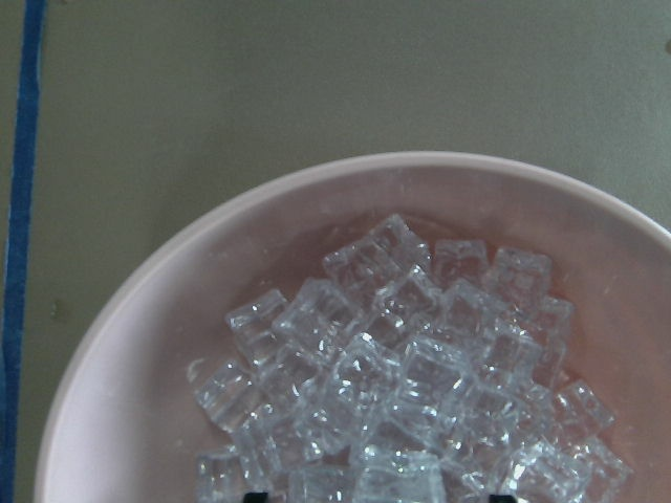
Question: What's the overall length of the ice @ (459,259)?
Answer: 2.0 cm

Question: Looking at the ice @ (459,259), how wide is it?
Answer: 1.4 cm

Question: At what distance from the camera does the ice @ (459,259) appear?
Answer: 17.7 cm

